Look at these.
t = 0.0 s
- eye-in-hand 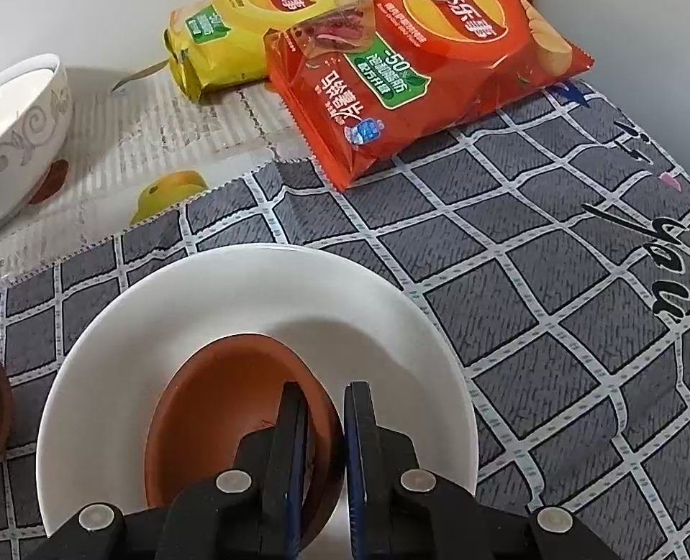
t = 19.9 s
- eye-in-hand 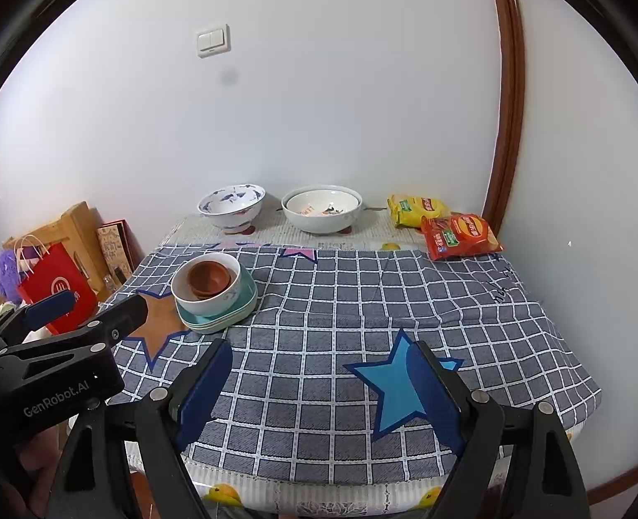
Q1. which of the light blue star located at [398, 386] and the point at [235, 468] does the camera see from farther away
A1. the light blue star located at [398, 386]

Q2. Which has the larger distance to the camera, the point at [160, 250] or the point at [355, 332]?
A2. the point at [160, 250]

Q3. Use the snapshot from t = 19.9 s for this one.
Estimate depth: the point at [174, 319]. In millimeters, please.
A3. 392 mm

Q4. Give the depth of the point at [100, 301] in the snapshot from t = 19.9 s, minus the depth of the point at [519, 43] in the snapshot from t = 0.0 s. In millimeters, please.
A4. 458 mm

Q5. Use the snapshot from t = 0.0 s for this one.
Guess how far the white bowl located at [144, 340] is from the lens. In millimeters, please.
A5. 131 mm

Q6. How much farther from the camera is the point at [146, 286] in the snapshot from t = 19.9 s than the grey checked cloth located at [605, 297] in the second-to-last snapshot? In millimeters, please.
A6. 284 mm

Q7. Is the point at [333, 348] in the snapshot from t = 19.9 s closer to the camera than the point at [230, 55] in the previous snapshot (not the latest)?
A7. no

